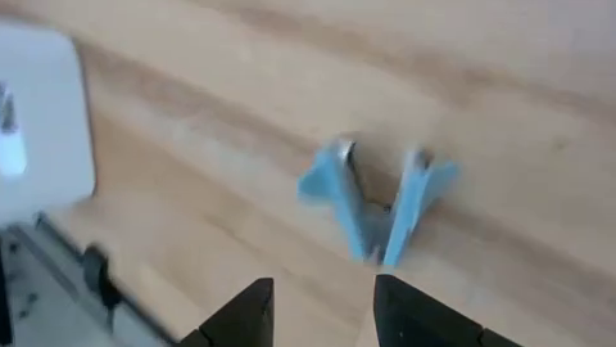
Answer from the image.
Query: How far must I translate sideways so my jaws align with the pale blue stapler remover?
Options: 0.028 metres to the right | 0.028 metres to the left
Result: 0.028 metres to the right
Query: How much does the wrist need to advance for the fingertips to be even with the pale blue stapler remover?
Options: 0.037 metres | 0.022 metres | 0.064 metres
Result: 0.064 metres
